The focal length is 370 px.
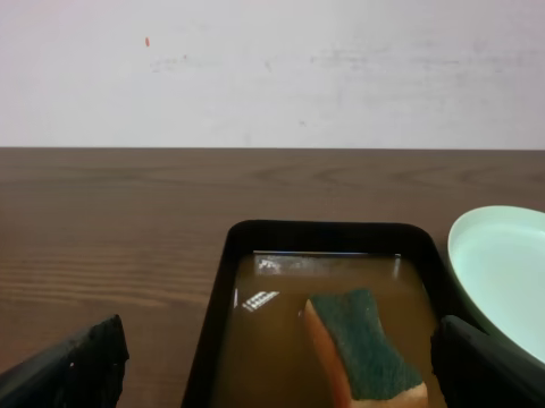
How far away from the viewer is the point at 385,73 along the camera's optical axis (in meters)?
0.536

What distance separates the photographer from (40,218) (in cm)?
44.5

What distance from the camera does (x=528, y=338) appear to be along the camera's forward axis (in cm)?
26.4

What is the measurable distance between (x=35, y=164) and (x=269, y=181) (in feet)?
1.214

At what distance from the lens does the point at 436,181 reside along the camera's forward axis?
503 millimetres

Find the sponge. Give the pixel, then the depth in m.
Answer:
(362, 347), 0.234 m

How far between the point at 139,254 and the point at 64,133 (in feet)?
1.157

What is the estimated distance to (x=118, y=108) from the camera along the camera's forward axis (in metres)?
0.584

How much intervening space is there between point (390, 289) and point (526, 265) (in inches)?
4.88

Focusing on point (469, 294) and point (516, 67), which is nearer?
point (469, 294)

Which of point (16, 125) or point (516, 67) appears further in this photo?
point (16, 125)

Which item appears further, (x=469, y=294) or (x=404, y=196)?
(x=404, y=196)

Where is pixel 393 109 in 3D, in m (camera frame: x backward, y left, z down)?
(-0.564, -0.187, -0.146)

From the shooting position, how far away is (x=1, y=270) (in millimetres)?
366

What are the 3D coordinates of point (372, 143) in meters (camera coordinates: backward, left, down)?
(-0.596, -0.163, -0.099)

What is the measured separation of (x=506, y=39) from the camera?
1.659ft

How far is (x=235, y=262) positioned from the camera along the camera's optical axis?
347mm

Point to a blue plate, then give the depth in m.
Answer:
[537,290], 0.301 m

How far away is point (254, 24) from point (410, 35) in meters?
0.217
